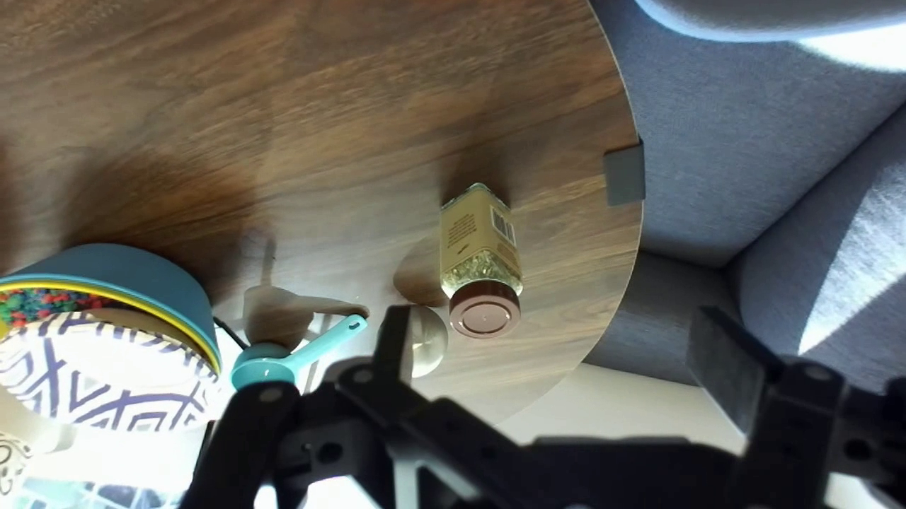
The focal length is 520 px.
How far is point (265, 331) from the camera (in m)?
0.494
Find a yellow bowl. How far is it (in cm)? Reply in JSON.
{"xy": [71, 287], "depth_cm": 33.6}
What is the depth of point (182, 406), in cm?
43.4
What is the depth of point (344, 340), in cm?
48.4
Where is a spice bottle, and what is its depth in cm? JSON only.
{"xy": [479, 255], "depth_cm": 32.7}
